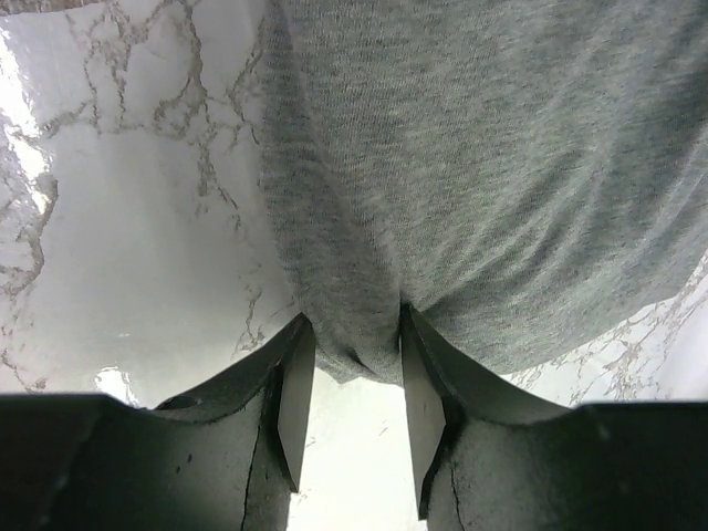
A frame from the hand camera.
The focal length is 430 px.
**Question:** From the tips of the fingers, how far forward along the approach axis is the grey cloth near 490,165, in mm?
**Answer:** 37 millimeters.

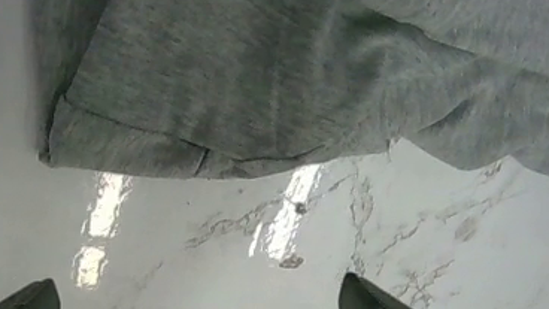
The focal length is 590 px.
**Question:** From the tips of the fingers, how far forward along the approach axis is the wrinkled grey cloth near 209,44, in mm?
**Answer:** 76 millimeters.

